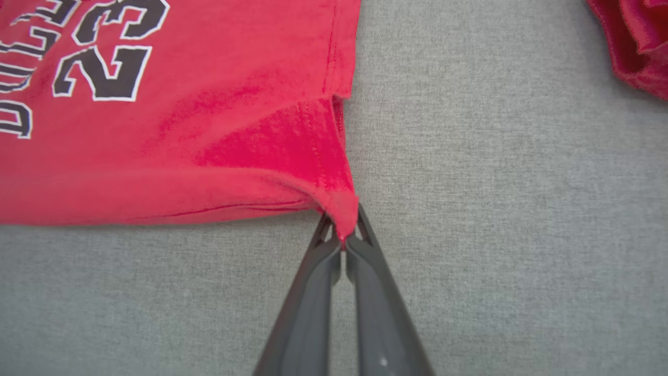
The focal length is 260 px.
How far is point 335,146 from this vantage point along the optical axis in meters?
0.12

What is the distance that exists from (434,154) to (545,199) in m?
0.06

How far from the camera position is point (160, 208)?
134 mm

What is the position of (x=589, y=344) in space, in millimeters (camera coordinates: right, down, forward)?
(120, 74, 112)

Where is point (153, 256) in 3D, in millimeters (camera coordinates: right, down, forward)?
(-100, 40, 145)

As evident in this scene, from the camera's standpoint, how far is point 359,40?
6.42 inches

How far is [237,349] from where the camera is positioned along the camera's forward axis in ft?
0.43

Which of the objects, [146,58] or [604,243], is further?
[146,58]

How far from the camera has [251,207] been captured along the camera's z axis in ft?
0.44

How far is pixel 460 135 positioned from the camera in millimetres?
141

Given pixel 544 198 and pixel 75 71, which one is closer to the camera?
pixel 544 198

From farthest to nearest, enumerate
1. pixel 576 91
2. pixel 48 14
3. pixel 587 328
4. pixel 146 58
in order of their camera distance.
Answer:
pixel 48 14 > pixel 146 58 > pixel 576 91 > pixel 587 328

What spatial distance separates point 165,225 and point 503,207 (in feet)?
0.60

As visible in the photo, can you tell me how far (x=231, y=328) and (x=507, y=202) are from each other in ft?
0.51

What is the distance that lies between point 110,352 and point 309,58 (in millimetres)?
205

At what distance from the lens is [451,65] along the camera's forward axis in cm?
15.3

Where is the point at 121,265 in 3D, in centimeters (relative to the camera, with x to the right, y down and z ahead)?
(-12.1, 4.6, 14.6)

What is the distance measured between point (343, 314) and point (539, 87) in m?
0.17

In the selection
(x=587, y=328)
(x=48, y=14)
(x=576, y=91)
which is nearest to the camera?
(x=587, y=328)

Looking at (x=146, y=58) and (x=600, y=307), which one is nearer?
(x=600, y=307)

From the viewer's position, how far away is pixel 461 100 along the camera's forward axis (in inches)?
5.75

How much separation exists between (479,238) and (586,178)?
0.07 metres

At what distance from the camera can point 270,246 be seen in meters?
0.14
